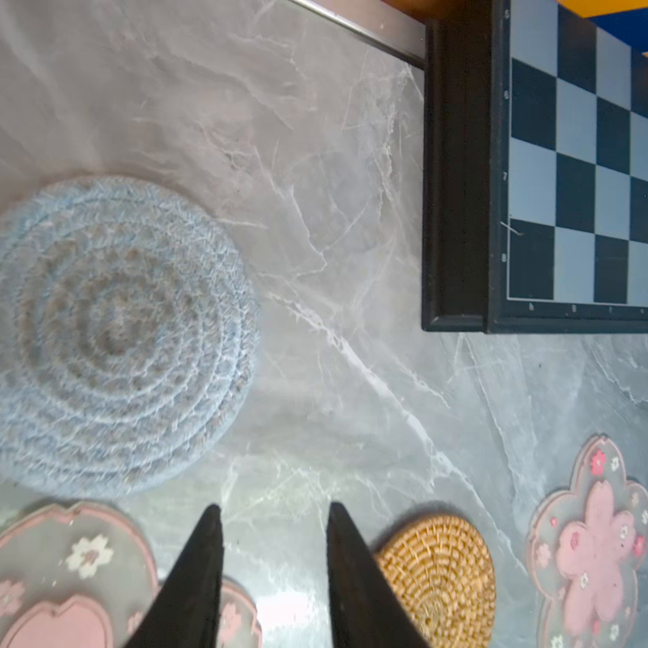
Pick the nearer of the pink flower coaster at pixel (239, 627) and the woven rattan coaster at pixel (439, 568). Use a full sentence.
Between the pink flower coaster at pixel (239, 627) and the woven rattan coaster at pixel (439, 568), the one closer to the camera is the pink flower coaster.
